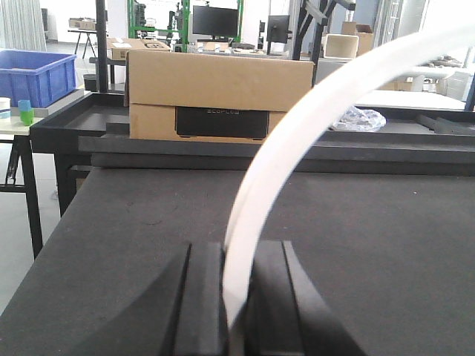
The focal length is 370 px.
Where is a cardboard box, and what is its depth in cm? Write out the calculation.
Pixel: (187, 96)
Opposite edges: (216, 142), (221, 56)
Size in pixels = √((221 − 216)² + (142 − 56)²) = 86 px
Actual size ≈ 20.7 cm
Depth = focal length × actual size ÷ size in pixels = 370 × 20.7 ÷ 86 = 89.1 cm
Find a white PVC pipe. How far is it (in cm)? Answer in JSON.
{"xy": [325, 103], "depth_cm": 9.0}
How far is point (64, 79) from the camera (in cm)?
152.5
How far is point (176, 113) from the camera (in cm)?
90.1
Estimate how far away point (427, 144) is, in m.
1.189
